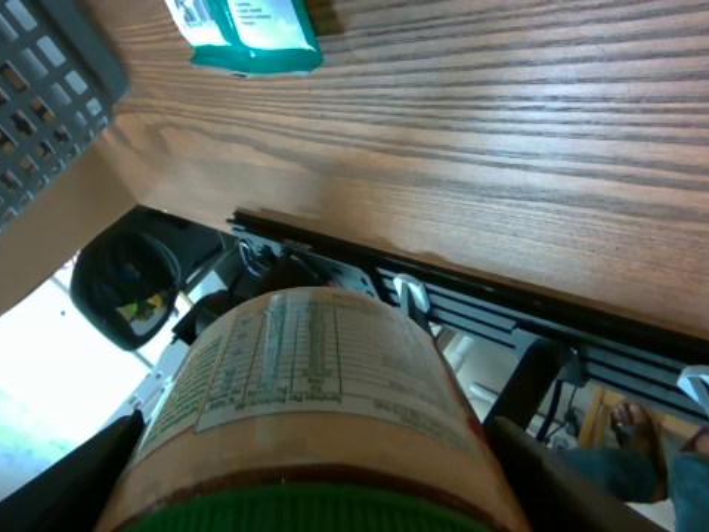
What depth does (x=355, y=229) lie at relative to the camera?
44.2cm

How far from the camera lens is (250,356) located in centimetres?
7.9

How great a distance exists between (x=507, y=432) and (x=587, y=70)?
0.180 meters

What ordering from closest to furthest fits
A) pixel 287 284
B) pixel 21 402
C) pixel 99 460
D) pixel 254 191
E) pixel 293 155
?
pixel 99 460 < pixel 293 155 < pixel 287 284 < pixel 254 191 < pixel 21 402

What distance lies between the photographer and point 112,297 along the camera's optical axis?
5.048 feet

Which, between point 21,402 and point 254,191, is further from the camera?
point 21,402

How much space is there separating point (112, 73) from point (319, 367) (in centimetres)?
53.1

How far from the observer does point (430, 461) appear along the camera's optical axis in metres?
0.064

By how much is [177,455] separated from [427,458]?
0.033 metres

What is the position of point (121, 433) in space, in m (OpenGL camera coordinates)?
(-0.041, -0.029, -0.080)

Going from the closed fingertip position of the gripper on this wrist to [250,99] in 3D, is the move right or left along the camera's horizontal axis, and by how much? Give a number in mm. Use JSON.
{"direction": "left", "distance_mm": 78}

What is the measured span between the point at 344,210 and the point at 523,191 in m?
0.180

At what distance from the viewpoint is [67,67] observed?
44.8 centimetres

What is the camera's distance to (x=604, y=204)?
10.05 inches

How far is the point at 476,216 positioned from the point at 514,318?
8.5 centimetres

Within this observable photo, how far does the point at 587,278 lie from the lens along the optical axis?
0.304 m

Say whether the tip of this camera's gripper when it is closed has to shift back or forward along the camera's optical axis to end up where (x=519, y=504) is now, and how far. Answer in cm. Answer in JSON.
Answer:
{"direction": "back", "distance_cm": 1.9}

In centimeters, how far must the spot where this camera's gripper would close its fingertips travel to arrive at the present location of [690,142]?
20.2

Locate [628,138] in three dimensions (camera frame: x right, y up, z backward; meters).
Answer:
(0.120, 0.057, -0.220)

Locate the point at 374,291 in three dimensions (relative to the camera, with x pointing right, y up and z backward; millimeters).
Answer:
(17, -24, -447)

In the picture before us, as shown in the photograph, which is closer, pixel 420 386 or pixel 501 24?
pixel 420 386

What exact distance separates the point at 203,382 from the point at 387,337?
0.109ft

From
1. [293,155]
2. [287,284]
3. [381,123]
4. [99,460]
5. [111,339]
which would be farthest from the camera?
[111,339]

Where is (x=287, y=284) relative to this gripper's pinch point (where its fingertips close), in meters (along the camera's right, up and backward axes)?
(-0.057, 0.017, -0.363)

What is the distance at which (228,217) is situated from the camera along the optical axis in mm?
634

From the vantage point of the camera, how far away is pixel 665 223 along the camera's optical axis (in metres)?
0.242

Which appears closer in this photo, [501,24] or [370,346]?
[370,346]
